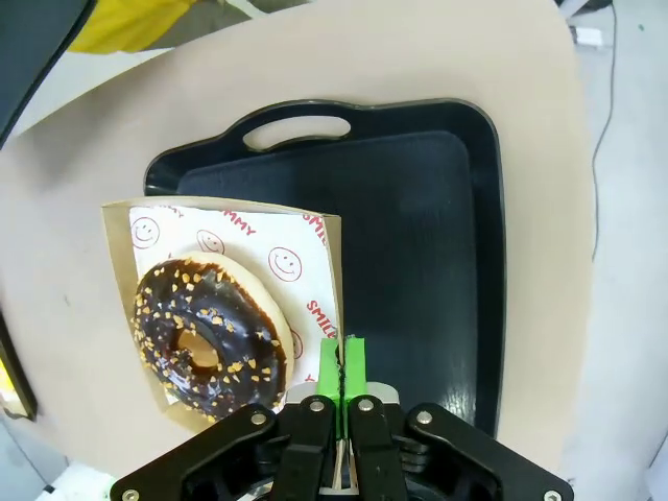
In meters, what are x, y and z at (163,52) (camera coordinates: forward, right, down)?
(0.295, -0.163, -0.196)

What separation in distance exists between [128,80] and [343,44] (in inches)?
8.63

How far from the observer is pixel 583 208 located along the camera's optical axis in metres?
0.248

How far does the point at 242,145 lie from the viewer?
0.282 meters

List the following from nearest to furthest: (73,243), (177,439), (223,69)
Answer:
(223,69)
(73,243)
(177,439)

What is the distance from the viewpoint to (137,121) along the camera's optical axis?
0.319 m

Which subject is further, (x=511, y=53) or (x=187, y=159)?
(x=187, y=159)

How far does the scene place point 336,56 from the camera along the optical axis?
0.263 metres

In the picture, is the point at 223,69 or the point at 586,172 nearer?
the point at 586,172

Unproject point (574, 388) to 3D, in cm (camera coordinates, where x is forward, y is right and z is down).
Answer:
(28.8, 22.2, 12.0)

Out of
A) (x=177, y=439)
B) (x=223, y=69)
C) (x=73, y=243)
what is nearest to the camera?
(x=223, y=69)

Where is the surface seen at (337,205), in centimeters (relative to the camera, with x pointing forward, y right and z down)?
(29.1, 0.2, -4.2)

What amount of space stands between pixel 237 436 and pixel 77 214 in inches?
16.00

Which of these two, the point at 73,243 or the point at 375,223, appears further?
the point at 73,243

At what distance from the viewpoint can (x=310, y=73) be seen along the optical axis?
0.271 metres

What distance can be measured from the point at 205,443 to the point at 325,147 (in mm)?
239

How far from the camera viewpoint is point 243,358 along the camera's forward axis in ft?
0.477

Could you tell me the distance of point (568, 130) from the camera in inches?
9.27

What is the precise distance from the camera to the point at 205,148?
28.4 cm

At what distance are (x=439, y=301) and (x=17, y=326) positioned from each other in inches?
26.18

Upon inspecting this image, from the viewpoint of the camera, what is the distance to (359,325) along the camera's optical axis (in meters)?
0.314

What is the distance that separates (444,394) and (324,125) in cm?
24.9

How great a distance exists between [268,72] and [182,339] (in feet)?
0.733
